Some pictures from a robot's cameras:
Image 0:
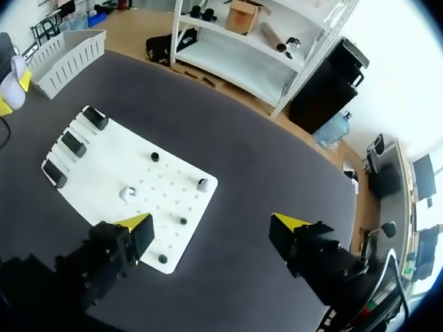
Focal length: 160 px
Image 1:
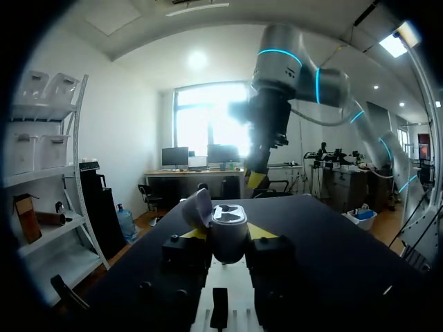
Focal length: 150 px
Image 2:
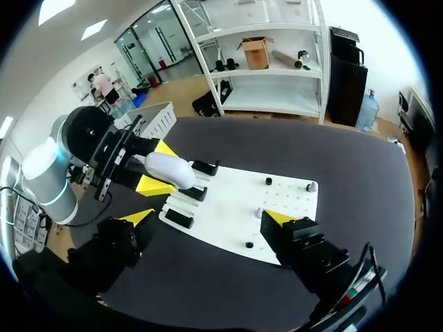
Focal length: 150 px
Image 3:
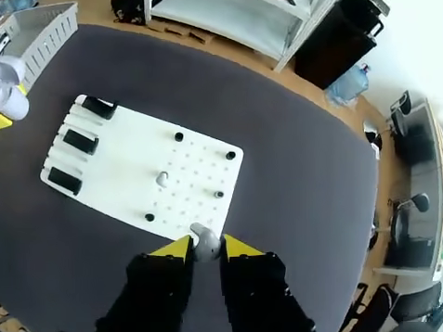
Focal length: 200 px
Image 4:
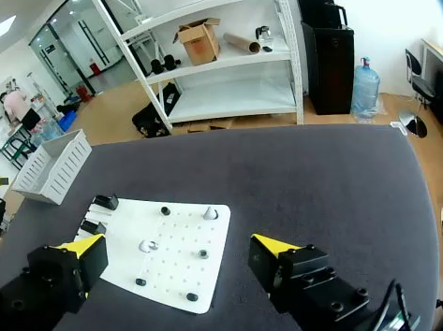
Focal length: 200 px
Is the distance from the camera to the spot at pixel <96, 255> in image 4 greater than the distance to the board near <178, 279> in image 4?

no

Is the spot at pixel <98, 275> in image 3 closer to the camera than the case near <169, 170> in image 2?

no

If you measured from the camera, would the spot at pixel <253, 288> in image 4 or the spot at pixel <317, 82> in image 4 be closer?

spot at pixel <253, 288> in image 4

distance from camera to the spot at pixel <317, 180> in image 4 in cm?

28.6

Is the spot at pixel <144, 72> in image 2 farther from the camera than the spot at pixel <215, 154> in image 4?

yes

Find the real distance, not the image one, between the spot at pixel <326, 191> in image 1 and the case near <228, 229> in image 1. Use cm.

239.1

